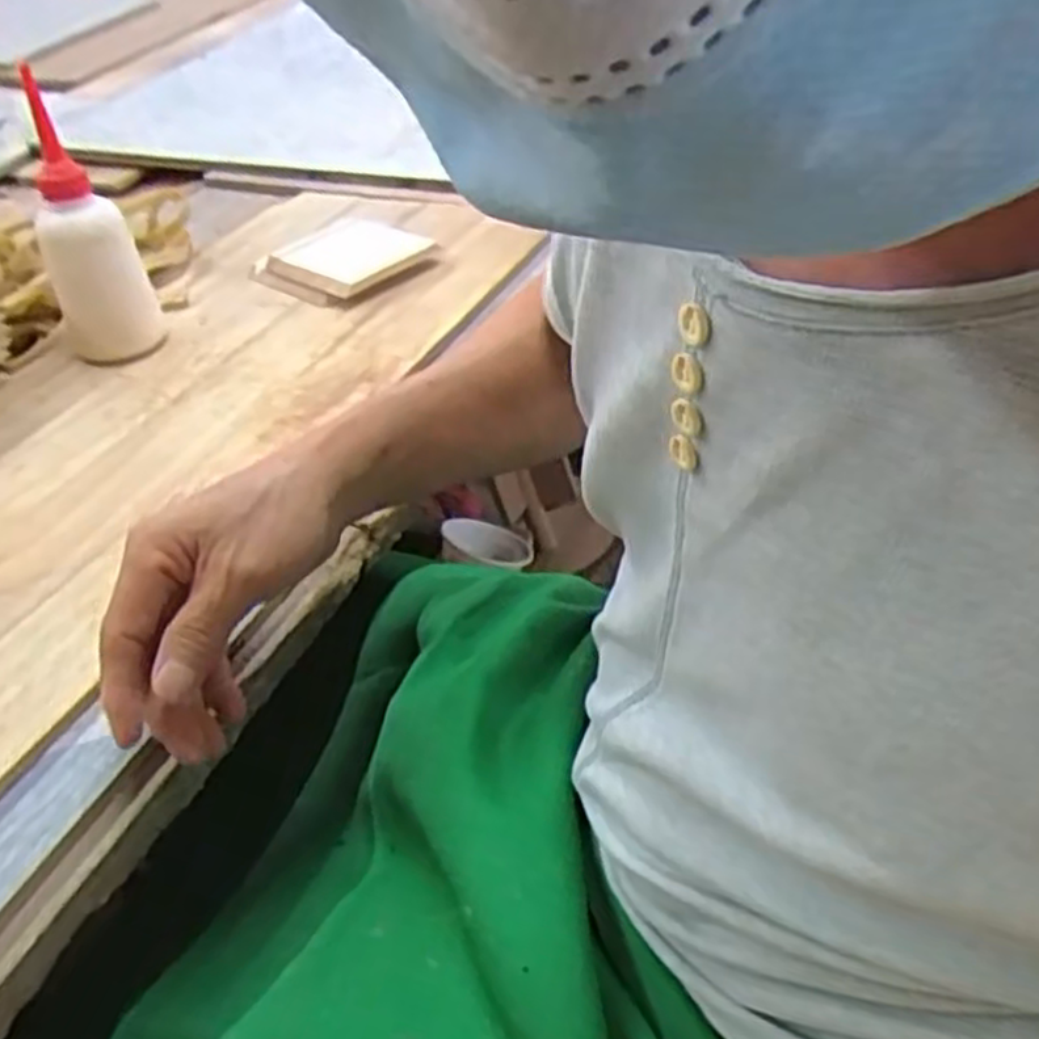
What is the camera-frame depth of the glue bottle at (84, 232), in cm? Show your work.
Edge pixels: (23, 61), (122, 362)
Physical size parallel to the image plane: about 19.9 cm
Apparent size = sqrt((122 - 23)^2 + (362 - 61)^2) = 317 px
Focal length: about 970 px
Distance from the camera = focal length * physical size / apparent size = 970 * 19.9 / 317 = 60.9 cm
